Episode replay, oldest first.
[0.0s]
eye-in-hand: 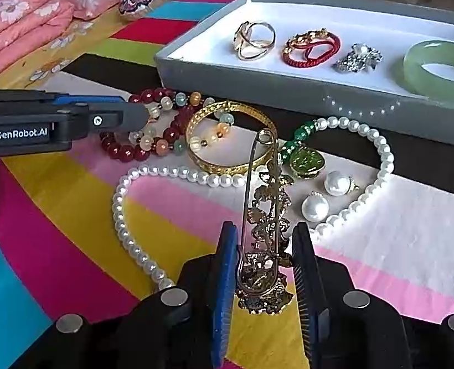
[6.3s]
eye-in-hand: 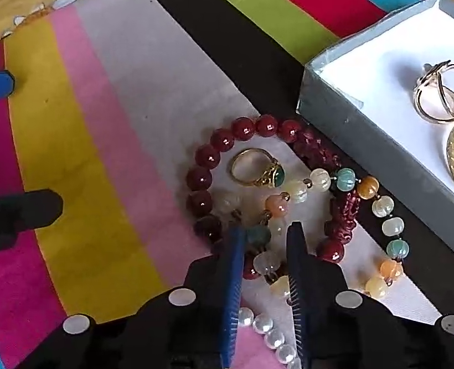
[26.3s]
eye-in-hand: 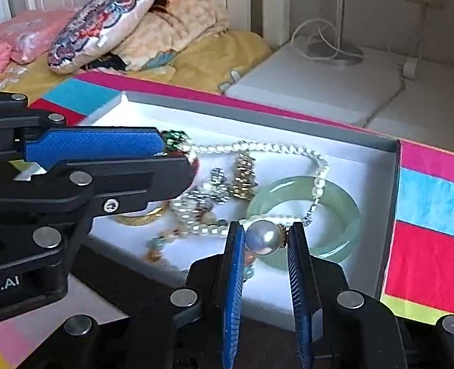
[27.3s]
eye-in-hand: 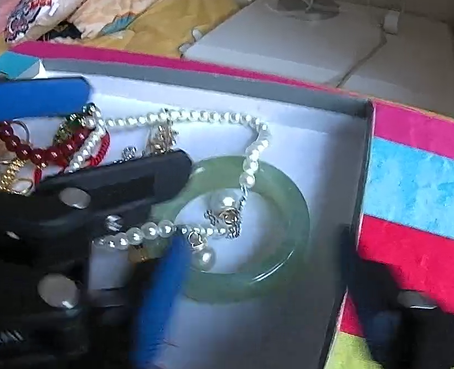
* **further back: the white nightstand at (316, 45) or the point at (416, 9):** The point at (416, 9)
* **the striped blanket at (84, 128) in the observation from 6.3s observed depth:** 17.7 centimeters
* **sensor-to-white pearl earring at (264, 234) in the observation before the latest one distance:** 12.1 centimeters
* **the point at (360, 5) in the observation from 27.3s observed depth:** 73.4 centimeters
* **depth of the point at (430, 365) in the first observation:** 6.2 centimeters
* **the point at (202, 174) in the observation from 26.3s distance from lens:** 29.4 centimeters
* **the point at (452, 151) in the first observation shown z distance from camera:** 17.9 centimeters
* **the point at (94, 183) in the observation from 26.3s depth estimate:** 10.0 centimeters
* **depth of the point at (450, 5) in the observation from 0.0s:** 65.1 centimeters
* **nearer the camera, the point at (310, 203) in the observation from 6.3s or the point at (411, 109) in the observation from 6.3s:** The point at (310, 203) in the observation from 6.3s
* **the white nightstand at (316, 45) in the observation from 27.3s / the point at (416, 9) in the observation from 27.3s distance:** 36.2 centimeters
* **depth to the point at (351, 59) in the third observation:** 79.0 centimeters
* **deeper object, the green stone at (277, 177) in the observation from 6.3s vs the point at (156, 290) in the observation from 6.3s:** The green stone at (277, 177) in the observation from 6.3s
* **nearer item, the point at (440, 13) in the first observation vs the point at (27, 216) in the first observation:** The point at (27, 216) in the first observation
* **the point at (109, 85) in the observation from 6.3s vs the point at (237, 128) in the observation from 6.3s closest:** The point at (237, 128) in the observation from 6.3s
